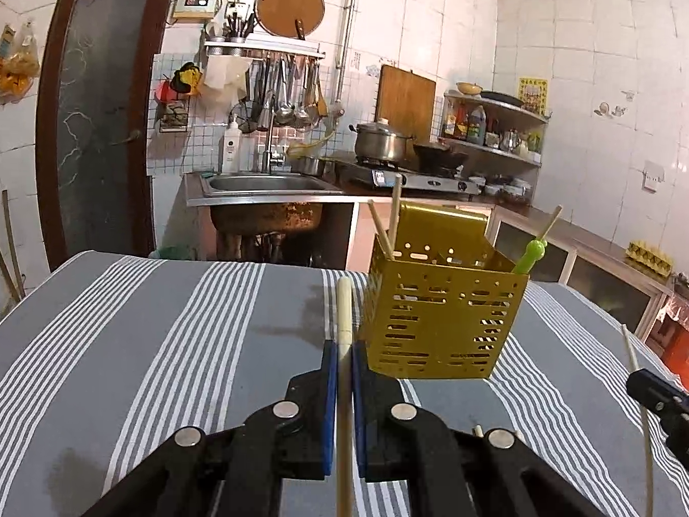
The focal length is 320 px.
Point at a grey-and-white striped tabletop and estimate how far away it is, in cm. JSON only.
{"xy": [165, 335], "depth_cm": 30.9}
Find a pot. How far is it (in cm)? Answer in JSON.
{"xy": [379, 141], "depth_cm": 133.5}
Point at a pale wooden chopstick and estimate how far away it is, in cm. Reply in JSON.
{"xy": [343, 305], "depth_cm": 13.8}
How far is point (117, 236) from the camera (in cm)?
128.8
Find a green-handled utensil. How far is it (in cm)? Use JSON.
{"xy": [529, 256], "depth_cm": 26.1}
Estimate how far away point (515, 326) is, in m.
0.42
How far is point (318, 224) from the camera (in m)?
1.26
